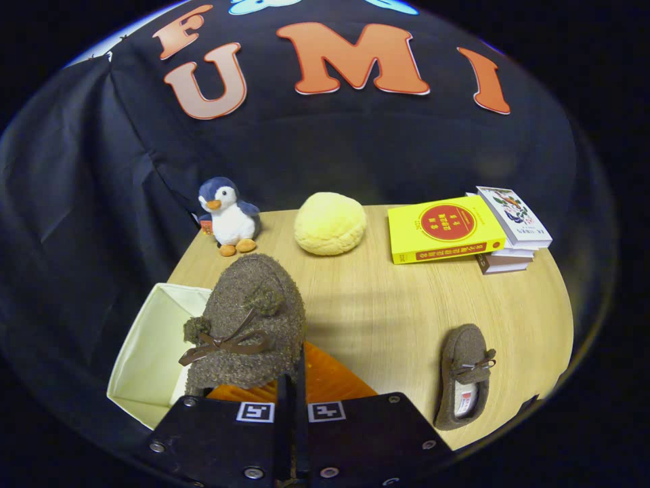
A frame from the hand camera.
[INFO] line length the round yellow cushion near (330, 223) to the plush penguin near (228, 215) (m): 0.26
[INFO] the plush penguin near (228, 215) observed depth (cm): 54
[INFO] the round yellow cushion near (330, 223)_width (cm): 16
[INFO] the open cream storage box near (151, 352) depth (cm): 29
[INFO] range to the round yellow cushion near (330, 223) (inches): 18
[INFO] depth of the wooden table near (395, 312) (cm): 38
